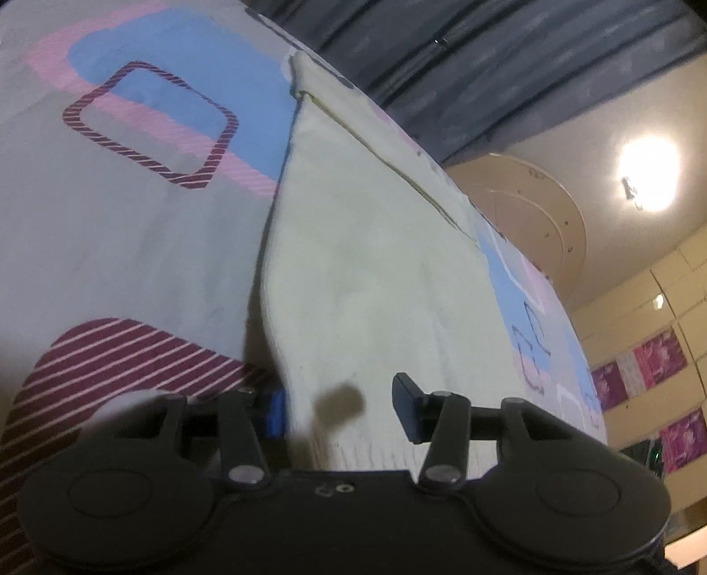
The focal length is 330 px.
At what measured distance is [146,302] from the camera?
0.346 ft

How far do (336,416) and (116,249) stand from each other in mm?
118

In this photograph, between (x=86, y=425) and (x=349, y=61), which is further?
(x=349, y=61)

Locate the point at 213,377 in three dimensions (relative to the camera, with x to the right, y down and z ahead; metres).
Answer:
(-0.055, 0.035, 0.118)

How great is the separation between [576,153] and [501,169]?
512mm

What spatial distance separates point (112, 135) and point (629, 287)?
3.297m

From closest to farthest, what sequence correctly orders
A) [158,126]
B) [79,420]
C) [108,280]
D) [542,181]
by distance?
[79,420]
[108,280]
[158,126]
[542,181]

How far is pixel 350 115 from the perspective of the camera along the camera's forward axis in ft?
1.259

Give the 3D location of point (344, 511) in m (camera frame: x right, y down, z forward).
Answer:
(-0.002, 0.040, 0.050)

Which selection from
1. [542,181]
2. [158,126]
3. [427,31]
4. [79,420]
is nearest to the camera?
[79,420]

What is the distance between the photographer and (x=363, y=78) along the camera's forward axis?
1.252 meters

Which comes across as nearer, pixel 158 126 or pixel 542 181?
pixel 158 126

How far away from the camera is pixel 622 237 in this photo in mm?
1891

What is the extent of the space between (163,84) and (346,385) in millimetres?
210

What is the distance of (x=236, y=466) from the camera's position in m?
0.060

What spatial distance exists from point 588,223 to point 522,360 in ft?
6.770

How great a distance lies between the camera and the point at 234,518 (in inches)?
1.79

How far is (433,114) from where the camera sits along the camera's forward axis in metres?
1.327

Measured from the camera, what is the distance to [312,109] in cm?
31.6

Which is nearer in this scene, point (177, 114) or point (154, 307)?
point (154, 307)

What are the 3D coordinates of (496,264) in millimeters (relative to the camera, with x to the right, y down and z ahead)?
(260, -43, 566)

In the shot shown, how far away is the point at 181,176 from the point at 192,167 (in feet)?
0.035

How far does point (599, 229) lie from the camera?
1.861 meters
